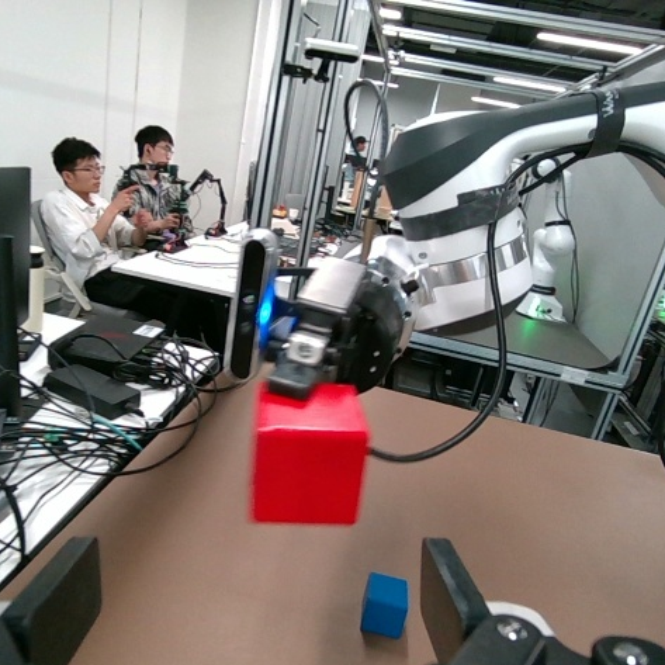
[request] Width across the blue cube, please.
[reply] 0.052 m
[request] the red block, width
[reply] 0.070 m
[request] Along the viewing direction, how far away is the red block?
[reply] 0.340 m
